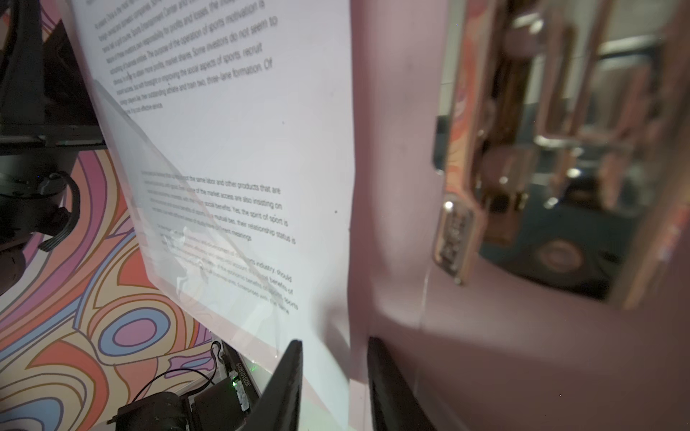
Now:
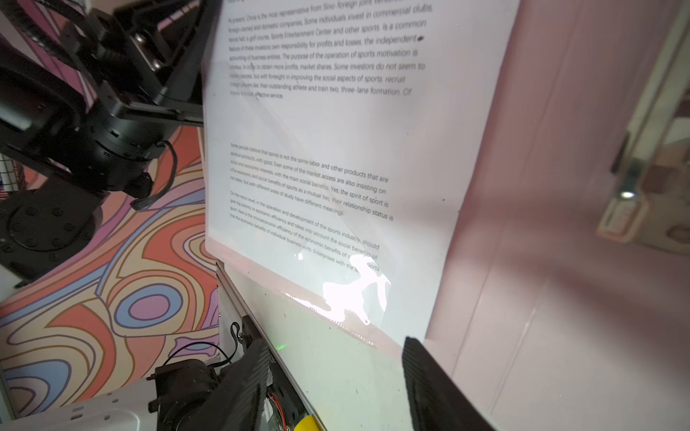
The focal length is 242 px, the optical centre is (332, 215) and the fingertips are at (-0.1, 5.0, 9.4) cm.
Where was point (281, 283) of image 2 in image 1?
[220, 323]
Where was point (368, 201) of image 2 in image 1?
[269, 221]
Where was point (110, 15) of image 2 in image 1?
out of view
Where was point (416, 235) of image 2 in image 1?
[319, 260]
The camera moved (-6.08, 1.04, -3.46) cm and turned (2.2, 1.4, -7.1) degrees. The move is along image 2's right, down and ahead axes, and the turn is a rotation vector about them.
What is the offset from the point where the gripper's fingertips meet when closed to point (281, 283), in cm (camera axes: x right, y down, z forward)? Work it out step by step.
Match in image 1: (220, 323)
Lens distortion: small
Corrected for the turn = (220, 323) rotated by (-2.2, -1.4, 7.1) degrees = (197, 320)
Parallax in x = 197 - 281 = -84 px
Pixels from centre = 197 - 332 = -135 px
Depth = (focal length · move right - pixels from centre · move ahead) / parallax = (242 · (-6.08) - (-135) · (-3.46)) / (-84) = (-1471.36 - 467.1) / (-84) = -1938.46 / (-84) = 23.1 cm
Right of the camera ≈ -4.8 cm
Down from the camera ≈ 6.1 cm
From the fingertips = (right, down, depth) - fingertips = (-4.8, 6.1, 23.1) - (-0.1, 5.0, 9.4) = (-4.7, 1.1, 13.7) cm
Between the fingers? no
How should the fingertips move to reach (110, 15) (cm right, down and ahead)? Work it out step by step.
Match in image 1: out of view, so can't triangulate
Depth by eye ≈ 17.1 cm
Right of the camera ≈ -15.7 cm
Down from the camera ≈ -13.3 cm
From the fingertips = (right, down, depth) - fingertips = (-15.7, -13.3, 17.1) - (-0.1, 5.0, 9.4) = (-15.6, -18.3, 7.7) cm
Between the fingers? no
